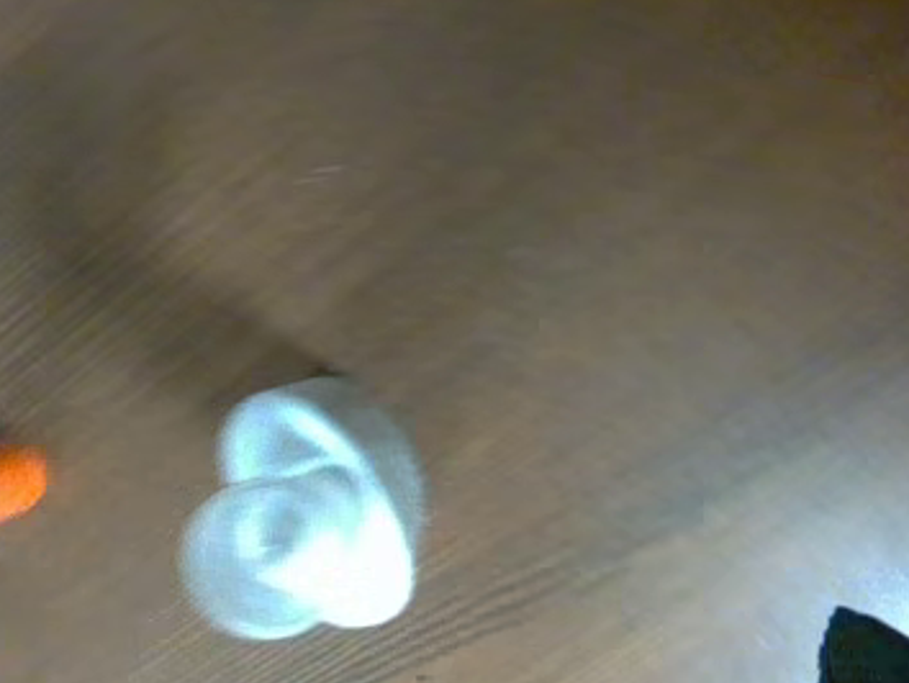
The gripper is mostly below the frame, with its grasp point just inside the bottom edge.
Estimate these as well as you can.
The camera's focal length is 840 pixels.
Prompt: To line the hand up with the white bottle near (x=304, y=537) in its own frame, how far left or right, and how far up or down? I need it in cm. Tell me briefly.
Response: Go 1.2 centimetres to the left and 2.3 centimetres down.

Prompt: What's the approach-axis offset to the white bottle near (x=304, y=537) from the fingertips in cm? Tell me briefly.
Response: I'd say 5.8 centimetres.

